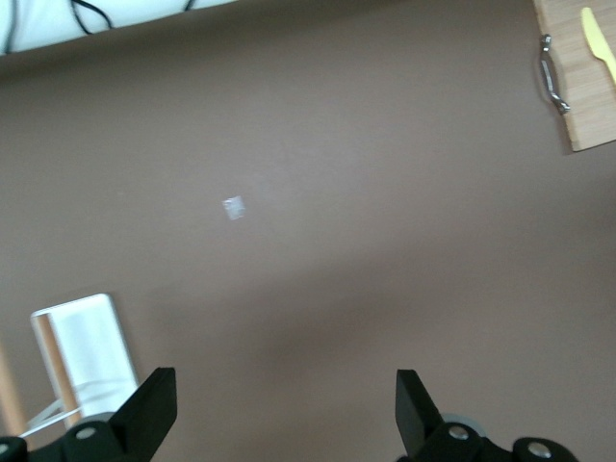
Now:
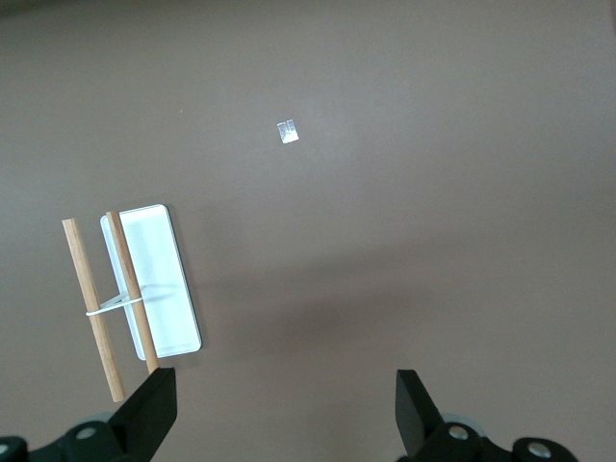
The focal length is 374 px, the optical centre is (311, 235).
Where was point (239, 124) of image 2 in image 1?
[183, 203]
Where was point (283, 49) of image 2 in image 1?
[224, 126]
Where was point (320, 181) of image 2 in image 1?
[272, 255]
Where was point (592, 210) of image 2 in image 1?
[541, 263]
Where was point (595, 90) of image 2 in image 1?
[528, 151]
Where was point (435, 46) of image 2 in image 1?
[376, 116]
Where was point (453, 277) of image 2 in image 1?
[416, 342]
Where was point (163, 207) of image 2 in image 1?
[104, 295]
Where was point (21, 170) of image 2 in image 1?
out of view
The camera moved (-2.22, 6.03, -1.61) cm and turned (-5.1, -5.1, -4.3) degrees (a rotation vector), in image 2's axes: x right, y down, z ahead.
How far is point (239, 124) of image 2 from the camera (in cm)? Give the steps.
In image 1: (183, 203)
Lens distortion: small
Without the rotation = (183, 203) rotated by (5.1, 5.1, 4.3) degrees = (222, 162)
Disparity in y = 162 - 124 = 38 px
Pixels from centre = 162 - 235 = -73 px
Depth = (focal length · move down - pixels from centre · move ahead) / disparity = (374 · 6.03 - (-73) · (-1.61)) / 38 = (2255.22 - 117.53) / 38 = 2137.69 / 38 = 56.3 cm
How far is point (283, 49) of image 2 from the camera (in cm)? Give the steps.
In image 1: (224, 126)
Lens distortion: small
Without the rotation = (224, 126) rotated by (5.1, 5.1, 4.3) degrees = (266, 86)
Disparity in y = 86 - 49 = 37 px
Pixels from centre = 86 - 235 = -149 px
Depth = (focal length · move down - pixels from centre · move ahead) / disparity = (374 · 6.03 - (-149) · (-1.61)) / 37 = (2255.22 - 239.89) / 37 = 2015.33 / 37 = 54.5 cm
